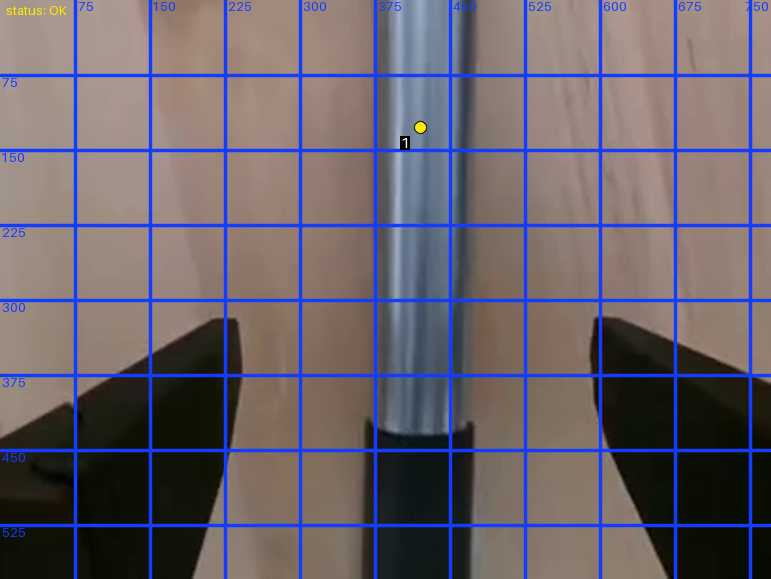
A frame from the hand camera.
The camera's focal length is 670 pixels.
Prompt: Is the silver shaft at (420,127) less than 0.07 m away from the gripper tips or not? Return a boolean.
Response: true

